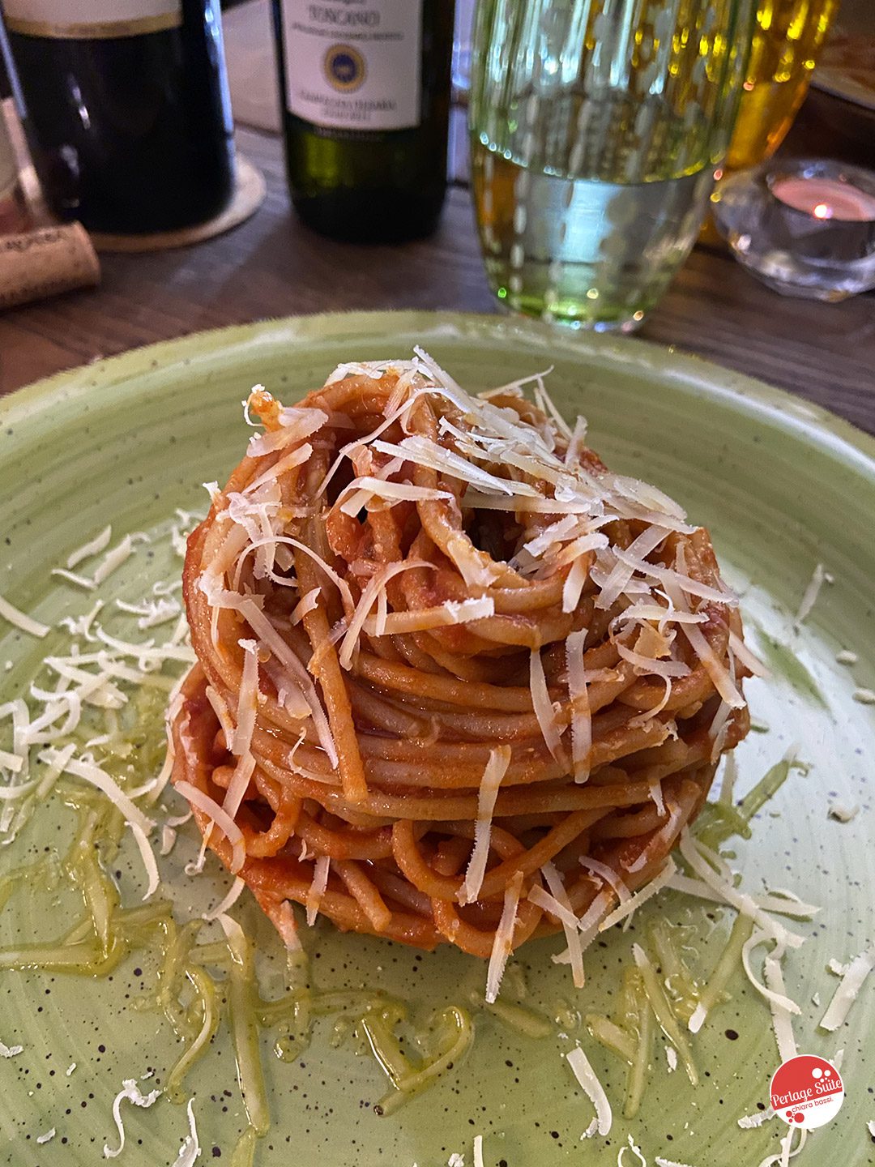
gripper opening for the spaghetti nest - 9.3 centimetres
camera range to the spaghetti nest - 21.2 centimetres
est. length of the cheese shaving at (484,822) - 2.5 centimetres
